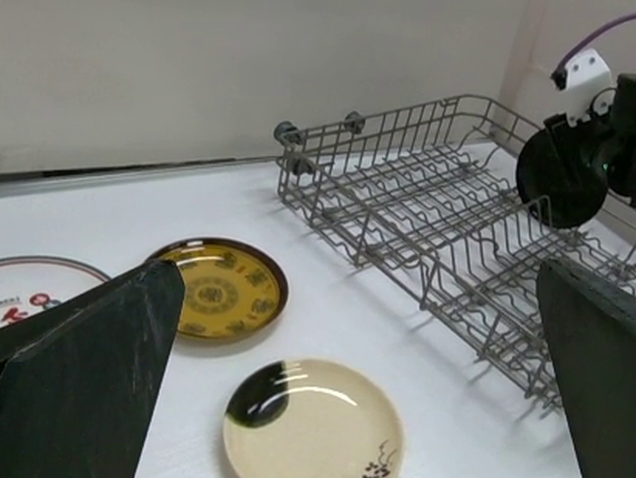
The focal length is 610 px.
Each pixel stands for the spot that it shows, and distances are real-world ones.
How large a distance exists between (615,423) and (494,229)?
2.475 ft

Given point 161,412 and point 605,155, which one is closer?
point 161,412

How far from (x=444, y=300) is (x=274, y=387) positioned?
0.778 feet

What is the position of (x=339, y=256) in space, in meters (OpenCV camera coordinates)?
(0.027, 0.019, 0.726)

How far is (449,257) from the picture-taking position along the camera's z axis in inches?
29.86

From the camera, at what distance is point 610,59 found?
89.5 cm

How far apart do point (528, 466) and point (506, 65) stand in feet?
2.441

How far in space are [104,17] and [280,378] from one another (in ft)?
1.462

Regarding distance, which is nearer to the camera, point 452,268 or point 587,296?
point 587,296

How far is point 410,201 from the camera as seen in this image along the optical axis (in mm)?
846

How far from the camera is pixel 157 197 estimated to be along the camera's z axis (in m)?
0.755

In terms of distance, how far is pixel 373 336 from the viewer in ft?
2.074

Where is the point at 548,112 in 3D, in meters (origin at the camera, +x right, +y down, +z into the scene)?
(0.409, -0.225, 1.027)

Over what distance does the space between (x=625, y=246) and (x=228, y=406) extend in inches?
25.18

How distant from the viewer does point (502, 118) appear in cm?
111.9

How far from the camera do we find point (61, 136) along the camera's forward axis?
29.51 inches

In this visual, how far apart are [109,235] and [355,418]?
0.336 metres

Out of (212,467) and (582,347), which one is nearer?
(582,347)

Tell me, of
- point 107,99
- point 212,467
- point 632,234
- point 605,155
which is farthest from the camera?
point 632,234

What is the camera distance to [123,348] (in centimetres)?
12.4

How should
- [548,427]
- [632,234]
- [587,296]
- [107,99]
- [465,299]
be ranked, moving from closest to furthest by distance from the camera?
[587,296] → [548,427] → [465,299] → [107,99] → [632,234]

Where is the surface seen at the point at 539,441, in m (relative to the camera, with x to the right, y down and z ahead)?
(0.207, 0.189, 0.556)

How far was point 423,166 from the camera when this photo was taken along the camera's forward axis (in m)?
0.935
